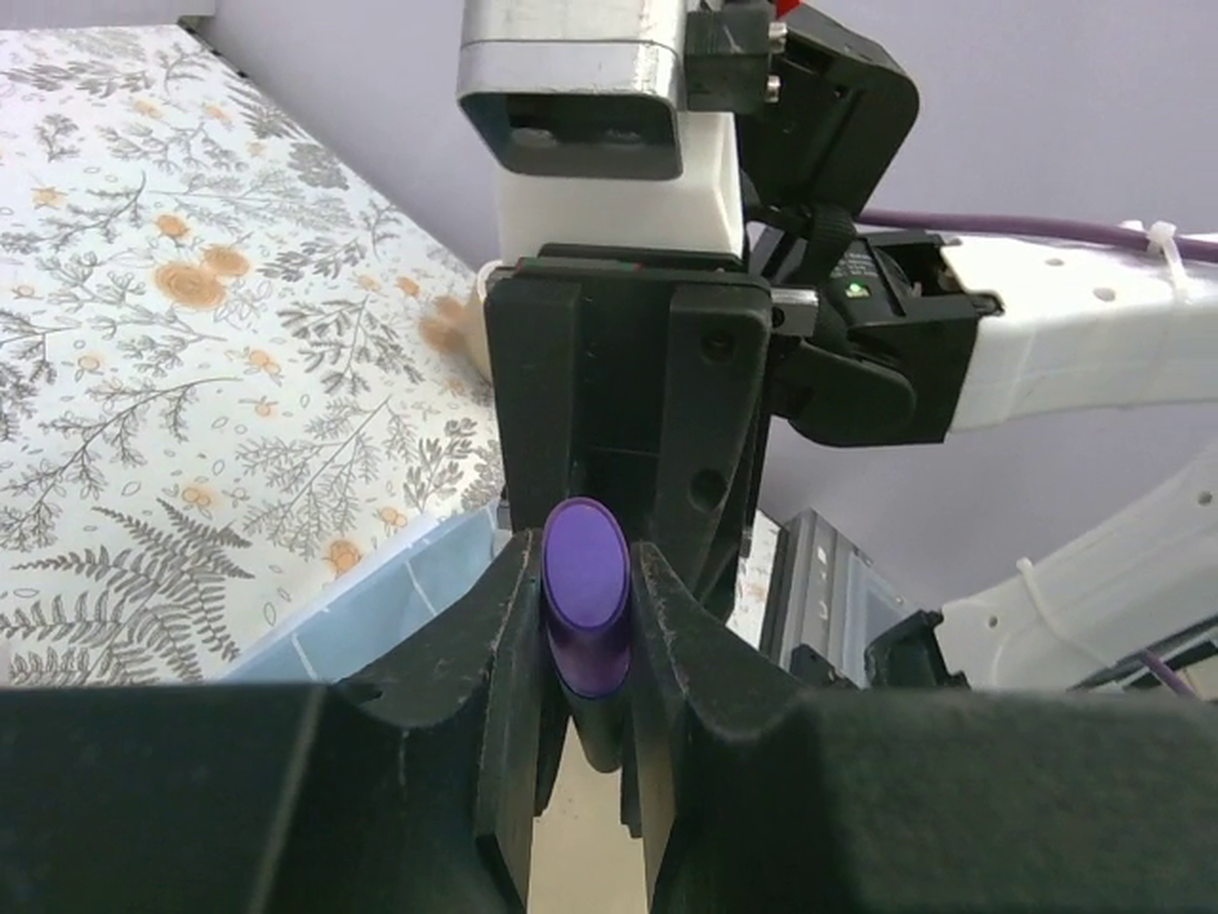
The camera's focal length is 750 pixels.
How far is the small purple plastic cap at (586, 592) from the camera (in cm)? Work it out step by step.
Physical size ≈ 3.6 cm
Edge pixels: (586, 499), (586, 697)
Size in the image = 697 − 499 = 198 px
Depth = focal length × physical size ÷ size in the image = 750 × 3.6 ÷ 198 = 13.6 cm
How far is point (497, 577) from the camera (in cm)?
11.7
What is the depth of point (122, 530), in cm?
34.9
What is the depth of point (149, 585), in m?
0.341
